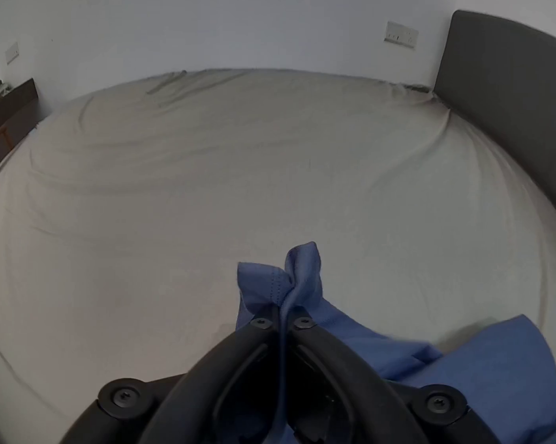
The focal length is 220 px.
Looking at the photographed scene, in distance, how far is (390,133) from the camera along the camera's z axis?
463mm

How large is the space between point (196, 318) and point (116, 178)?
297 millimetres

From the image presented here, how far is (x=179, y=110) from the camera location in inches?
20.03

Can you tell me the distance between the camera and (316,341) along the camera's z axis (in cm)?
7.8

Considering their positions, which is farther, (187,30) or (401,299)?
(187,30)

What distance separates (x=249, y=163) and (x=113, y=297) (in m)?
0.28

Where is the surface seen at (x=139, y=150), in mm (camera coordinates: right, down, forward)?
(-283, -141, 386)

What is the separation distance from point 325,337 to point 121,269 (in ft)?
0.83

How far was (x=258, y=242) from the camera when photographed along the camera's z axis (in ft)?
0.86

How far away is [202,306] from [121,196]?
0.23 m

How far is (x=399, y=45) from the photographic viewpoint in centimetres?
72.8

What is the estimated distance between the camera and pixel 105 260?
0.754ft

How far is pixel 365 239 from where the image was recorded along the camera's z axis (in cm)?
26.7

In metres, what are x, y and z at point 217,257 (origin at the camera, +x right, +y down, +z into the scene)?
(-0.068, 0.040, 0.246)

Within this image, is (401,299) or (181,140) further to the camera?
(181,140)

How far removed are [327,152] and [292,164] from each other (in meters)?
0.08

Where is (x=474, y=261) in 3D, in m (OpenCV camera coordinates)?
(0.282, 0.063, 0.241)

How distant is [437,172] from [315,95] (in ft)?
1.38

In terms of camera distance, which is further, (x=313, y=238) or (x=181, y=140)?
(x=181, y=140)

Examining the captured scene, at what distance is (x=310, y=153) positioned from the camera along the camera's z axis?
0.38 meters

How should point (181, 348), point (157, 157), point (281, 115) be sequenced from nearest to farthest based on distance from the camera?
point (181, 348), point (157, 157), point (281, 115)

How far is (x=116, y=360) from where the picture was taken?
0.16 m

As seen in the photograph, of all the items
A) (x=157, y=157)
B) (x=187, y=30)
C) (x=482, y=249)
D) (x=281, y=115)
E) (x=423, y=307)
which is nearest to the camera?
(x=423, y=307)
